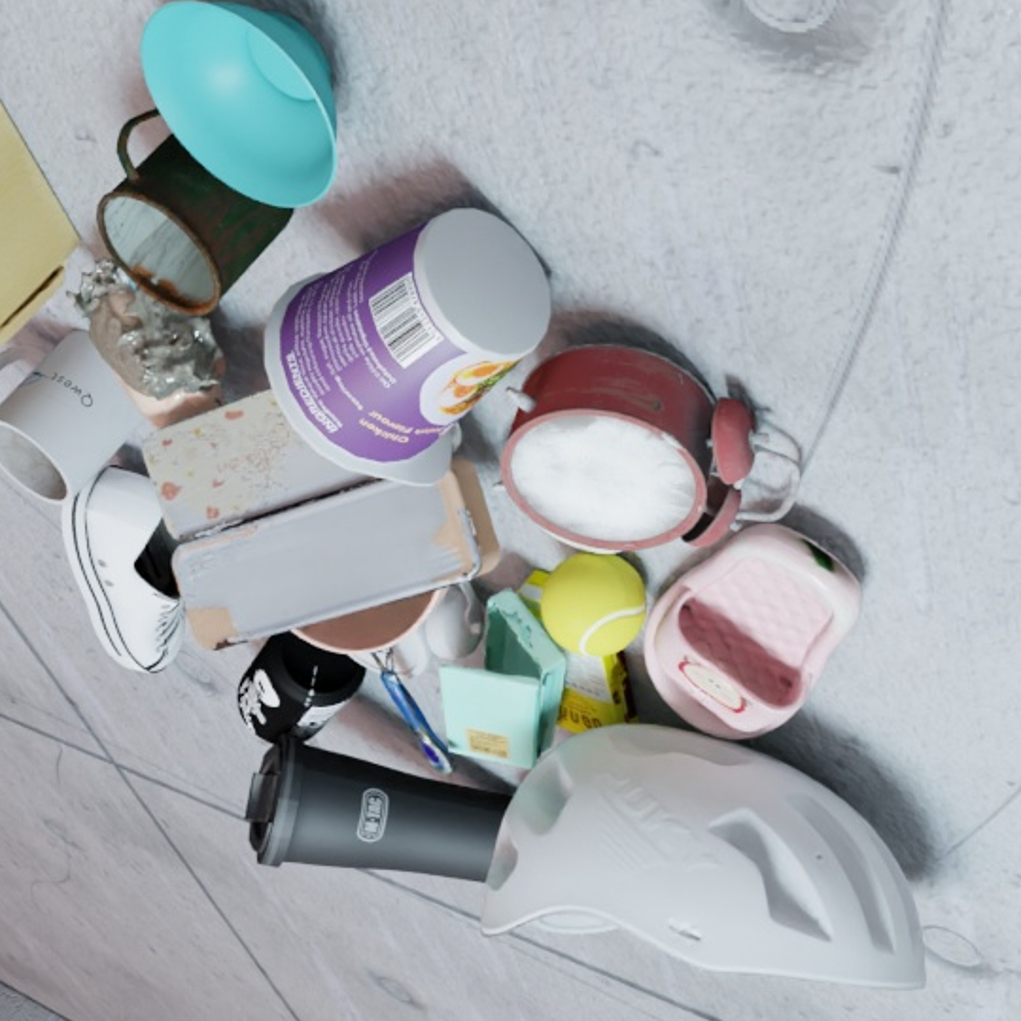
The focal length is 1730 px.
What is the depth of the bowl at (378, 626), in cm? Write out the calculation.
Opposite edges: (460, 434), (302, 636)
Real size across the line of sight ≈ 16.4 cm
Size in pixels = √((460 - 302)² + (636 - 434)²) = 256 px
Depth = focal length · real size / size in pixels = 1730 · 16.4 / 256 = 110.8 cm
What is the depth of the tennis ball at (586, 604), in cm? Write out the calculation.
Opposite edges: (538, 604), (647, 604)
Real size across the line of sight ≈ 6.7 cm
Size in pixels = 647 - 538 = 109 px
Depth = focal length · real size / size in pixels = 1730 · 6.7 / 109 = 106.3 cm
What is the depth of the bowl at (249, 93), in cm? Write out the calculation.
Opposite edges: (242, 4), (242, 195)
Real size across the line of sight ≈ 9.7 cm
Size in pixels = 195 - 4 = 191 px
Depth = focal length · real size / size in pixels = 1730 · 9.7 / 191 = 87.9 cm
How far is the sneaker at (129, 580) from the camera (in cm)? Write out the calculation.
Opposite edges: (93, 478), (161, 671)
Real size across the line of sight ≈ 16.6 cm
Size in pixels = √((161 - 93)² + (671 - 478)²) = 205 px
Depth = focal length · real size / size in pixels = 1730 · 16.6 / 205 = 140.1 cm
